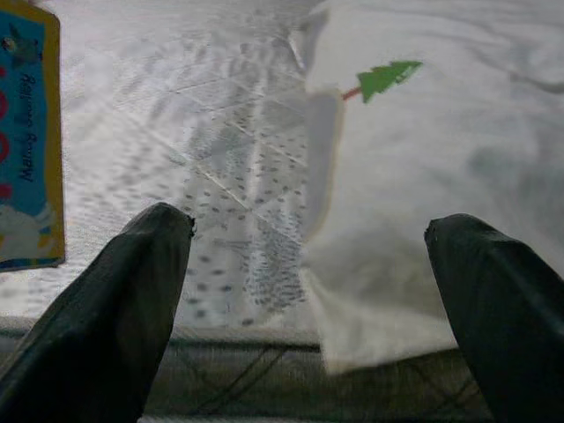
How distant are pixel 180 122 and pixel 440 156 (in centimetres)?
36.1

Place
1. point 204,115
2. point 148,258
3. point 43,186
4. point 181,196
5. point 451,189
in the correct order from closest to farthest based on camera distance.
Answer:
1. point 148,258
2. point 451,189
3. point 43,186
4. point 181,196
5. point 204,115

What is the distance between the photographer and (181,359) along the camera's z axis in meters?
0.23

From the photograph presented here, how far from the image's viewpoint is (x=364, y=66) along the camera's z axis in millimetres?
288

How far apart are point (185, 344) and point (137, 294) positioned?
18.6 cm

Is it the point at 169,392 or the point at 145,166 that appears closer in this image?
the point at 169,392

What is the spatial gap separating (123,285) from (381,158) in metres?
0.19

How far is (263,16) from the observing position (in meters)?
1.00

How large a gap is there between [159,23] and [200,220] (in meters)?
0.80

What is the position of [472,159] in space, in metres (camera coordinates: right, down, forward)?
(0.105, -0.027, 0.197)

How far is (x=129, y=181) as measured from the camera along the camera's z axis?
365 mm

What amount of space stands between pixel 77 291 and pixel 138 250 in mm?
13

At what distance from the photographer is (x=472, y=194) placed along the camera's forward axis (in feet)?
0.64

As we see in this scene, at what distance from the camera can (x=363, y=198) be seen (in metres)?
0.23

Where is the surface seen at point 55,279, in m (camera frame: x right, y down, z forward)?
(-0.169, 0.054, 0.266)

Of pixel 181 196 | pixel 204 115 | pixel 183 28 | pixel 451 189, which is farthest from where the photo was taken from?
pixel 183 28

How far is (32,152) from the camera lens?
228 millimetres

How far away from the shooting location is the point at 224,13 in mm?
1022

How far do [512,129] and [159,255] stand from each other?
0.20m

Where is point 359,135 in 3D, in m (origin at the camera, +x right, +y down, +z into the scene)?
(0.053, -0.050, 0.247)

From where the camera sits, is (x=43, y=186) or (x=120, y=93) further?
(x=120, y=93)

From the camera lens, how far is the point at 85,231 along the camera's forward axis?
30.7 cm

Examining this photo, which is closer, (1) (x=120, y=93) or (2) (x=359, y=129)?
(2) (x=359, y=129)
